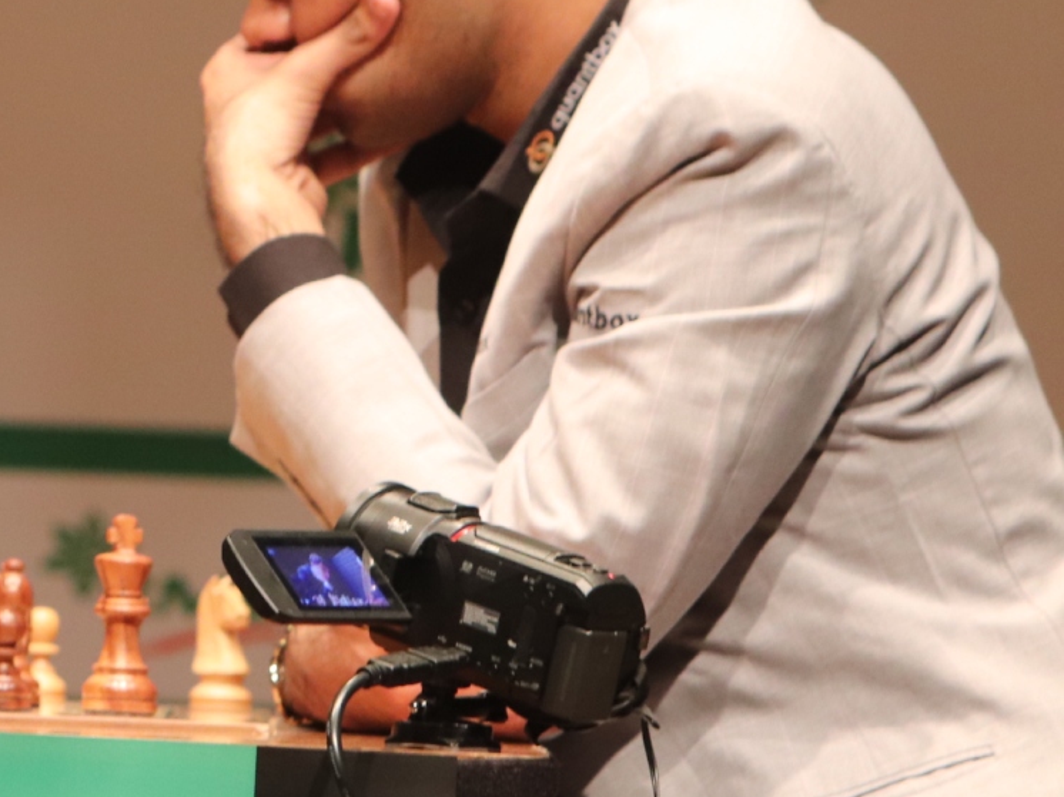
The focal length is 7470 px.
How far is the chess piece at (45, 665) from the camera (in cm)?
412.6
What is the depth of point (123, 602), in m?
3.985
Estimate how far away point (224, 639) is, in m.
4.059
